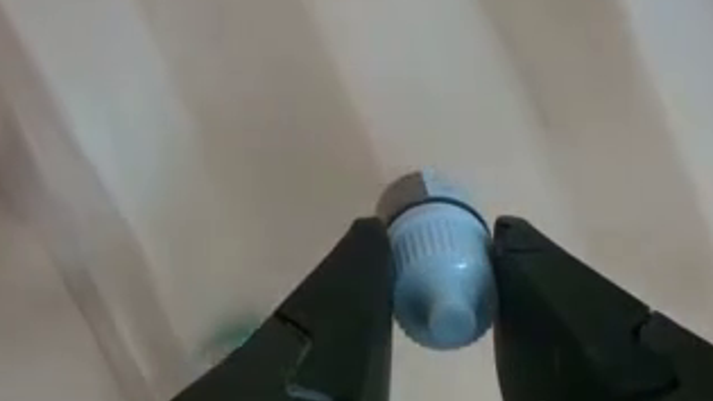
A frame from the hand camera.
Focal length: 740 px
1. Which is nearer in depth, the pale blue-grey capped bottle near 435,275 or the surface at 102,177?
pale blue-grey capped bottle near 435,275
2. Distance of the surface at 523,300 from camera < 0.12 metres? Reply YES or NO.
YES
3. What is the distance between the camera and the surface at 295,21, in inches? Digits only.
8.3
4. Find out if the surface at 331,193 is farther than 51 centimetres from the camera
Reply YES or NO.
NO
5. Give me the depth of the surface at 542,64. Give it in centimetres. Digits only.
21.8
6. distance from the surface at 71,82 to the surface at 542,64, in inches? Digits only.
5.4
